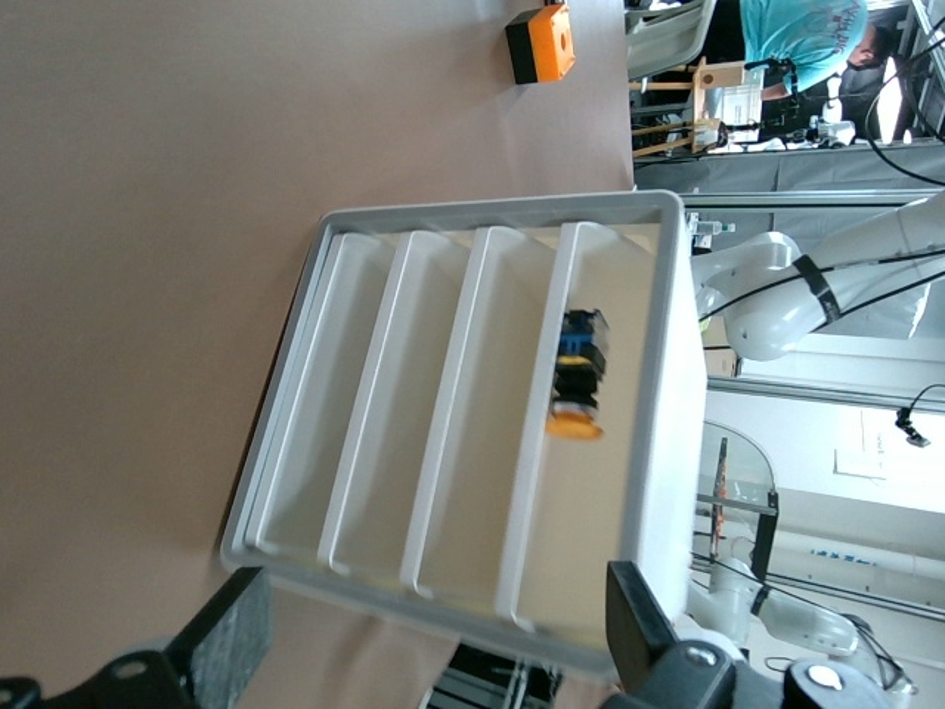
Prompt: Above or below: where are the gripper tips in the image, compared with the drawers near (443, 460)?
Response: below

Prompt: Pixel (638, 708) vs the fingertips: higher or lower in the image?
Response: lower

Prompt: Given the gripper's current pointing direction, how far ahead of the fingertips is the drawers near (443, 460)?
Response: approx. 216mm

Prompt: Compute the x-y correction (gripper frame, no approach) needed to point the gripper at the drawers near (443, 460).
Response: 12mm to the left, 23mm down

